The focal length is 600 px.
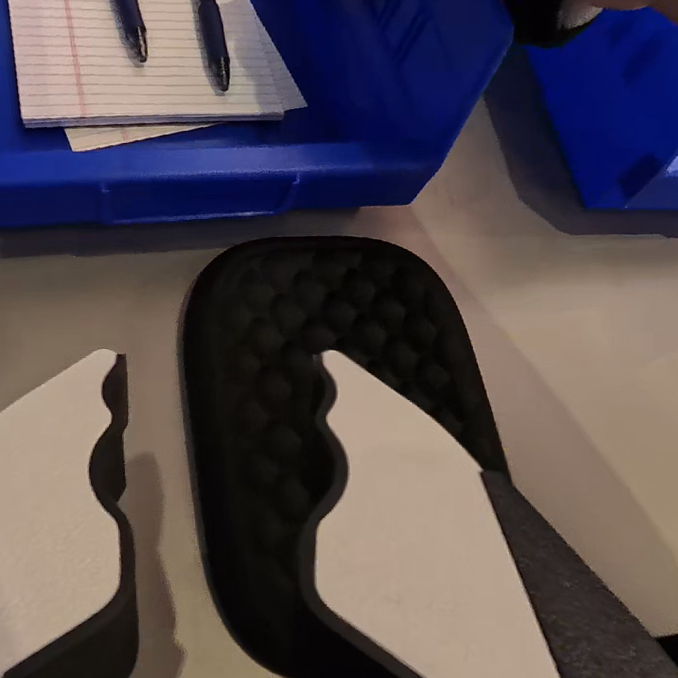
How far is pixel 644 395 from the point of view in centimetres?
32.8

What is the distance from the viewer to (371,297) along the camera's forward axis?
10.86 inches

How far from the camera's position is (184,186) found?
0.759 ft

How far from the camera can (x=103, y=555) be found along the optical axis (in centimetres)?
7.0

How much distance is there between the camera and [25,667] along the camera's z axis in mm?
55
